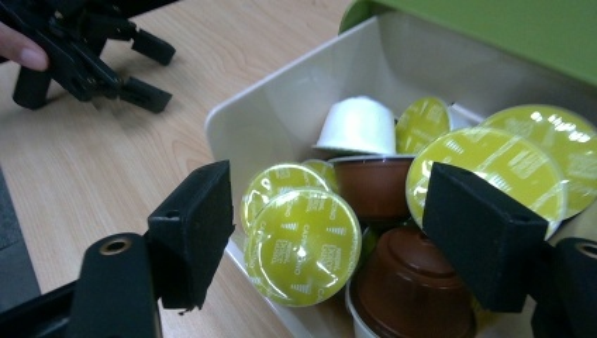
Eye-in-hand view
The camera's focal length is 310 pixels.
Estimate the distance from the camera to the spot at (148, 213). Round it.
Around 23 centimetres.
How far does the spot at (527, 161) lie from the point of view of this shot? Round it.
Around 11 centimetres.
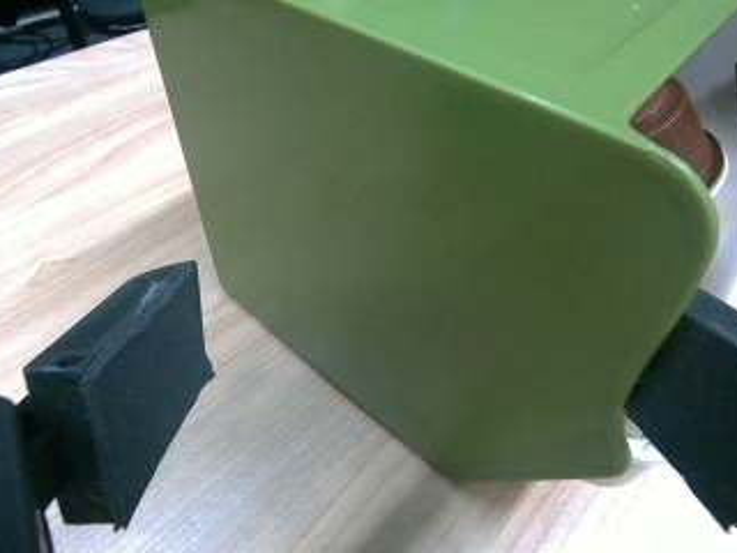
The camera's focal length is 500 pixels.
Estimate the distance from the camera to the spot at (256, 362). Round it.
Around 19 centimetres.
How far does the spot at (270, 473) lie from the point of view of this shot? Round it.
Around 16 centimetres.
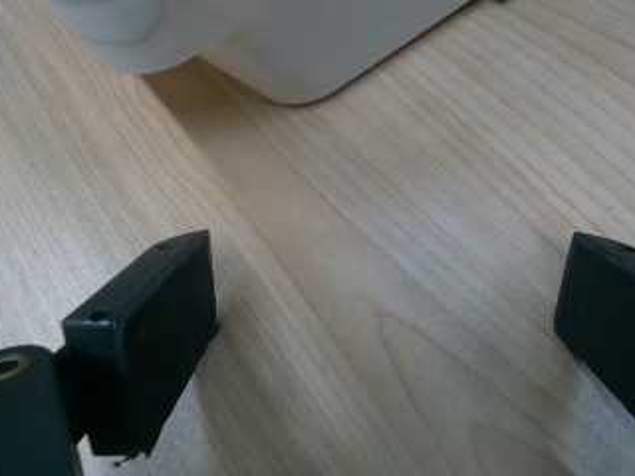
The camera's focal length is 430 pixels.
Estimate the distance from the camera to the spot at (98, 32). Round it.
Around 8 centimetres.
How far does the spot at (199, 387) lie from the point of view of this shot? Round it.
Around 10 centimetres.
